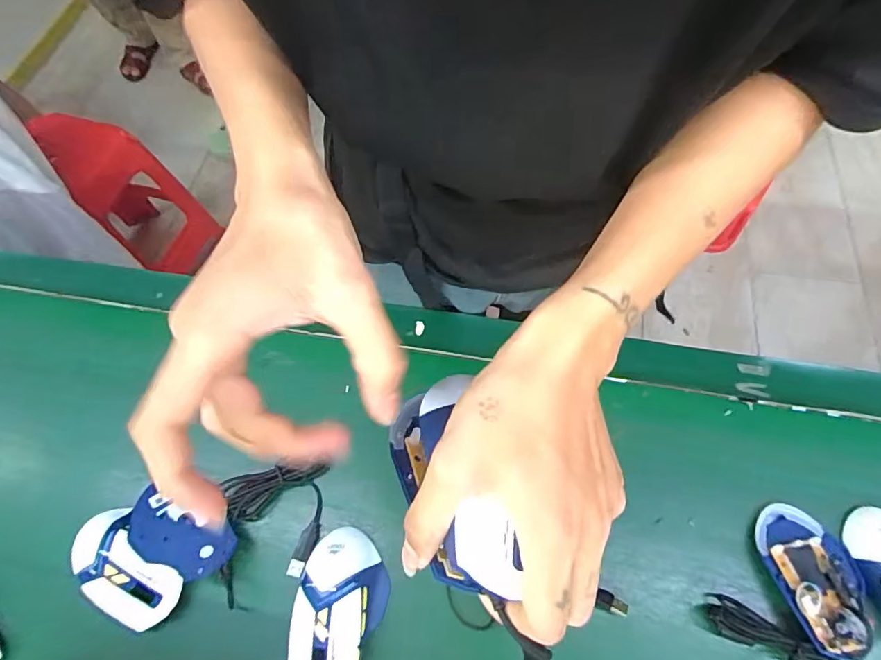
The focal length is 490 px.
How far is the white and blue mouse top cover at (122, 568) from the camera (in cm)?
42.9
